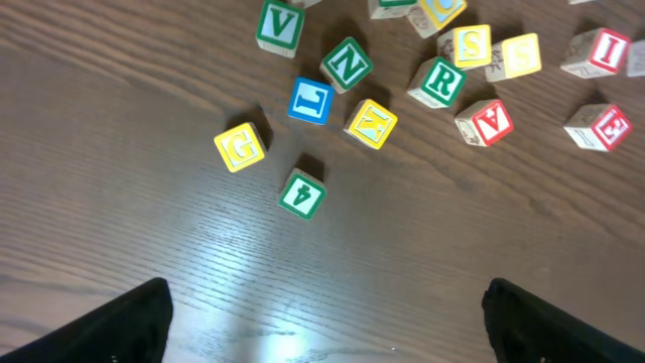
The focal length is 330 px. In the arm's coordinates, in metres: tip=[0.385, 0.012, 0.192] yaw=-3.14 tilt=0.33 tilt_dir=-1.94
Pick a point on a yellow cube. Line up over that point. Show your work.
Yellow cube: at (238, 142)
Where the gripper would land: (297, 192)
Gap right in the picture: about -0.046 m
Gap up in the picture: about 0.039 m
Picture right, in the arm's axes = (cos(yaw), sin(yaw)) = (cos(-3.14), sin(-3.14)) = (-1.000, -0.002)
Picture up, in the arm's axes = (-sin(yaw), cos(yaw)) = (0.002, -1.000)
Move = gap right * picture right + gap up * picture up = -0.046 * (-1.000, -0.002) + 0.039 * (0.002, -1.000) = (0.046, -0.039) m
Target = tip + move = (0.385, 0.012) + (0.046, -0.039) = (0.431, -0.027) m
Distance to move = sqrt(0.046^2 + (-0.039)^2) = 0.060 m
Lined up before the move (within 0.02 m)? 0.060 >= 0.02, so no
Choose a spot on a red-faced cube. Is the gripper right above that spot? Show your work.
Red-faced cube: at (485, 122)
Where the gripper would land: (297, 192)
Gap right in the picture: about 0.153 m
Gap up in the picture: about 0.058 m
Picture right, in the arm's axes = (cos(yaw), sin(yaw)) = (cos(-3.14), sin(-3.14)) = (-1.000, -0.002)
Picture up, in the arm's axes = (-sin(yaw), cos(yaw)) = (0.002, -1.000)
Move = gap right * picture right + gap up * picture up = 0.153 * (-1.000, -0.002) + 0.058 * (0.002, -1.000) = (-0.153, -0.058) m
Target = tip + move = (0.385, 0.012) + (-0.153, -0.058) = (0.232, -0.046) m
Distance to move = sqrt((-0.153)^2 + (-0.058)^2) = 0.164 m
Lined up (within 0.02 m)? 0.164 >= 0.02, so no
